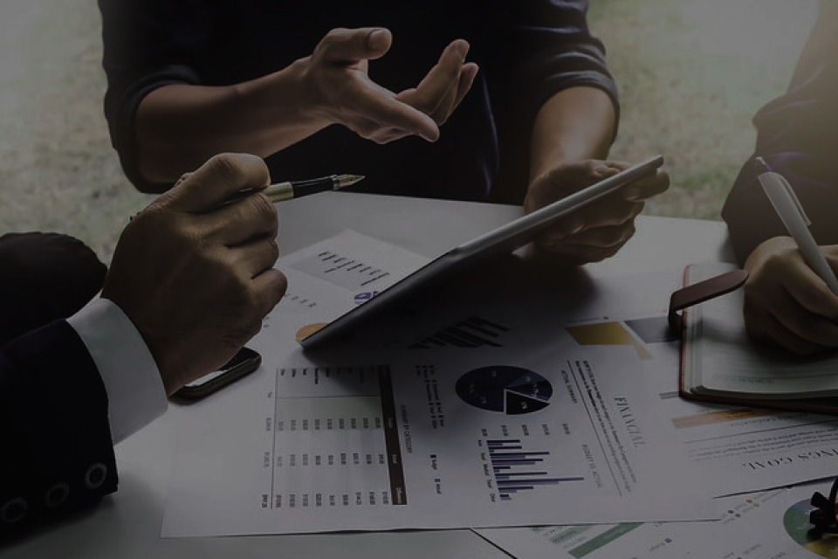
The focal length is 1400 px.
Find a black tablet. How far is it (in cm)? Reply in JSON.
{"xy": [476, 252], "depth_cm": 74.7}
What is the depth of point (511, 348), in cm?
81.3
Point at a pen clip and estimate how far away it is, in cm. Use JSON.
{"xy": [787, 193], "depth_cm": 83.0}
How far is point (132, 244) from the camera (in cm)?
71.4
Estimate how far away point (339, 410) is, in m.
0.75
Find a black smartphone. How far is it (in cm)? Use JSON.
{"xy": [220, 376], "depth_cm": 76.6}
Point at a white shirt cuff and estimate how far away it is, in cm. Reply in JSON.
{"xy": [121, 366], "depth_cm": 69.7}
